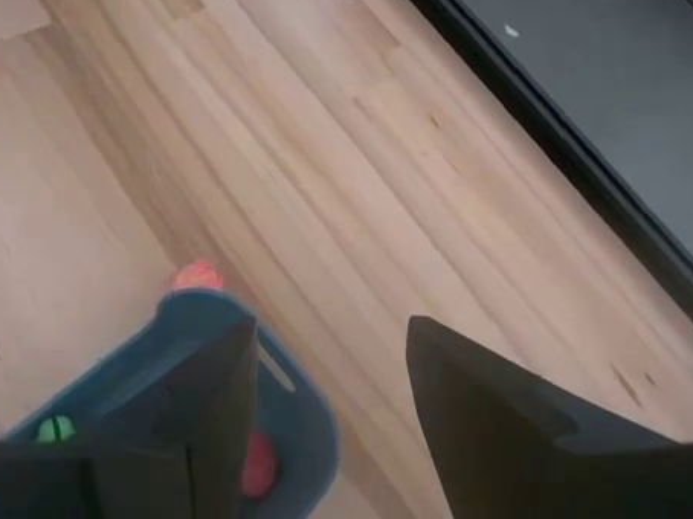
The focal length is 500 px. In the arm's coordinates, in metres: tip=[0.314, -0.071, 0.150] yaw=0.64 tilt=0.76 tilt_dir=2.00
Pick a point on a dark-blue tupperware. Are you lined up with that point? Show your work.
Dark-blue tupperware: at (304, 426)
Going straight down, the gripper lands at: (249, 398)
Gap right in the image ≈ 0.023 m
Gap up in the image ≈ -0.015 m
Image right, in the arm's axes = (cos(yaw), sin(yaw)) = (cos(0.64), sin(0.64)) = (0.802, 0.597)
Image up, in the arm's axes = (-sin(yaw), cos(yaw)) = (-0.597, 0.802)
Move = gap right × image right + gap up × image up = 0.023 × (0.802, 0.597) + (-0.015) × (-0.597, 0.802) = (0.027, 0.002) m
New position = tip + move = (0.314, -0.071) + (0.027, 0.002) = (0.341, -0.069) m
Length of the move = √(0.027² + 0.002²) = 0.027 m
Lined up (within 0.02 m)? 0.027 ≥ 0.02, so no
